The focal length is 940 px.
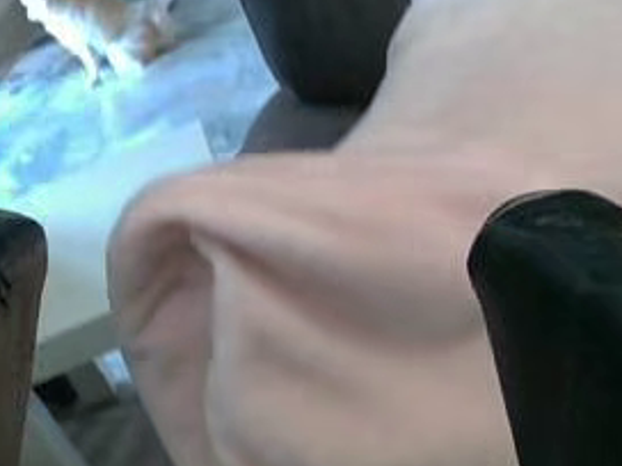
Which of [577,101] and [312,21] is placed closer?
[577,101]

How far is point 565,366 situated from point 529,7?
10.50 inches

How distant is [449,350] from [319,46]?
0.428 metres

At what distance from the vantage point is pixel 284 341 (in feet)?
0.706

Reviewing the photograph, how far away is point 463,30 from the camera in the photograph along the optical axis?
1.106ft

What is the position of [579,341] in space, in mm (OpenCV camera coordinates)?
(22, 9, 81)

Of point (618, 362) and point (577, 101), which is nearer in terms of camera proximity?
point (618, 362)

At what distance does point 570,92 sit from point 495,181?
0.060 metres

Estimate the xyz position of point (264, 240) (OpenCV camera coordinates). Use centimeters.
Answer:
(-1.1, 0.2, 21.2)

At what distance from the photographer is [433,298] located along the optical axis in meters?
0.214

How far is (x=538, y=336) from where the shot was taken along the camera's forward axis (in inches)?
3.63

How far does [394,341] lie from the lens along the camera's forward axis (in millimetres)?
213

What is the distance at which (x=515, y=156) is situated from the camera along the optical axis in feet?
0.822

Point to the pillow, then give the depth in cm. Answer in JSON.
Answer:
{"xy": [543, 87], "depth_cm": 28.4}

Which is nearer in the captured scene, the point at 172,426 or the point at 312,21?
the point at 172,426

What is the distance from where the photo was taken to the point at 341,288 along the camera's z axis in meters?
0.212

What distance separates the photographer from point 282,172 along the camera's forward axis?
8.88 inches

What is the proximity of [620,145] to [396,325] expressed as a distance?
0.293 ft
